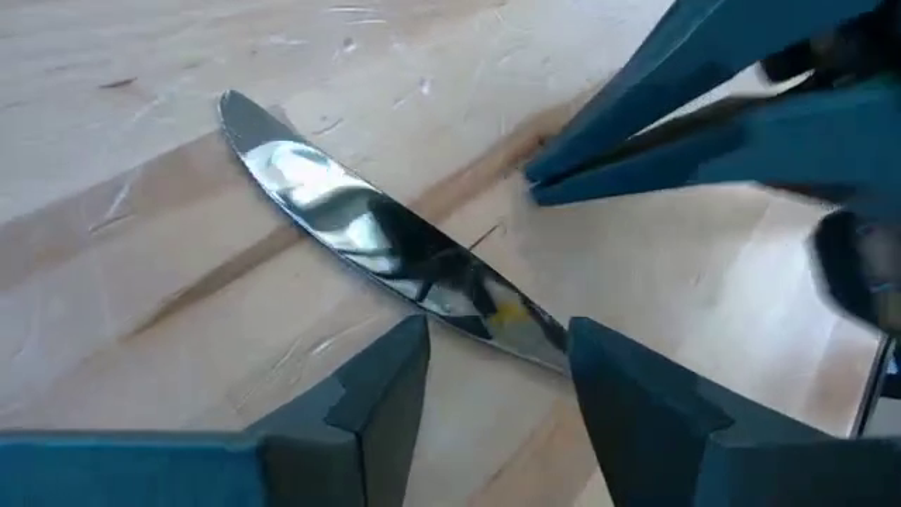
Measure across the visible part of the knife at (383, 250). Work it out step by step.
Actual size: about 1.8 cm
Endpoints: (367, 274), (410, 211)
Size in the image = sqrt((410 - 367)^2 + (274 - 211)^2) = 76 px
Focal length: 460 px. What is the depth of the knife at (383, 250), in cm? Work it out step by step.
Depth = focal length * actual size / size in the image = 460 * 1.8 / 76 = 10.9 cm
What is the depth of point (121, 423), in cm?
7.9
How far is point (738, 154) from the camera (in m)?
0.105
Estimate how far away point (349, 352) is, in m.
0.102
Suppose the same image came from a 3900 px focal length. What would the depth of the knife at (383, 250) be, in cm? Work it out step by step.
Depth = focal length * actual size / size in the image = 3900 * 1.8 / 76 = 92.4 cm
